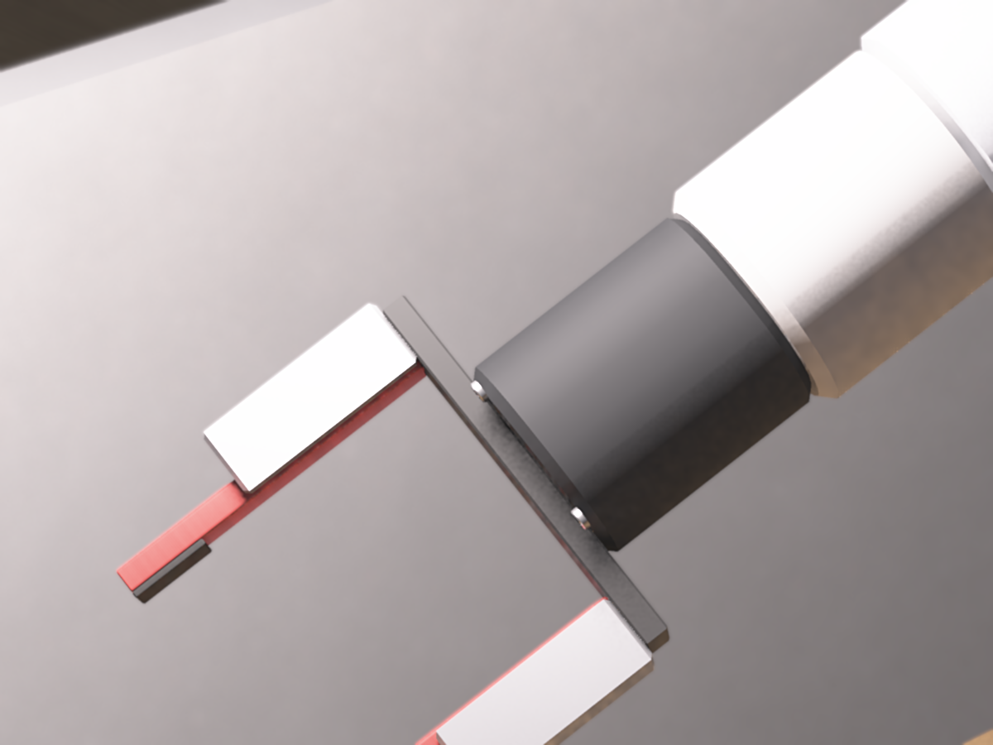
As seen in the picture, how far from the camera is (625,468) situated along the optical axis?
0.819m

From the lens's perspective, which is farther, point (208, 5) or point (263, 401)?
point (208, 5)

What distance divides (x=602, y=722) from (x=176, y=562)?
0.536 m

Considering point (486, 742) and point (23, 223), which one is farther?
point (23, 223)

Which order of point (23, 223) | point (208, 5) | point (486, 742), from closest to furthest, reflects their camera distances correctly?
point (486, 742), point (23, 223), point (208, 5)

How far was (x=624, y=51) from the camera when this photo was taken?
1244mm

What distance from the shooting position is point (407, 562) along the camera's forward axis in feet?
4.154

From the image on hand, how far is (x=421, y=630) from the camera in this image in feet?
4.205

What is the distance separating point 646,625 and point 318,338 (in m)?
0.398

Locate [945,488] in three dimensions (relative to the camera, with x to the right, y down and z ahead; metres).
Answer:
(0.161, 0.042, 1.429)

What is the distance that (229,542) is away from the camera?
3.980 feet

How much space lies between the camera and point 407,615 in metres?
1.275

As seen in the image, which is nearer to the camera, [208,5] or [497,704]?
[497,704]

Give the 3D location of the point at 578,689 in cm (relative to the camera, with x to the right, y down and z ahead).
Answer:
(1.7, 6.5, 82.1)

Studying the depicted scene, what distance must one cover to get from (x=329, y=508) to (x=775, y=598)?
0.717 ft

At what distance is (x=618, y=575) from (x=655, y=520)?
0.018 m

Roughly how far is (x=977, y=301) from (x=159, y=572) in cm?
61.9

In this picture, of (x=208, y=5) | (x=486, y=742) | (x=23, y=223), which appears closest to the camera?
(x=486, y=742)

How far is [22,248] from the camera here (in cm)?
112.0

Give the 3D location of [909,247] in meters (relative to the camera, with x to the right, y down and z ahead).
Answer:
(0.085, -0.026, 0.820)

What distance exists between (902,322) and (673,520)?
0.516 metres

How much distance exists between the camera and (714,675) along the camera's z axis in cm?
138.5

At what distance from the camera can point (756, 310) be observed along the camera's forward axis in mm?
821
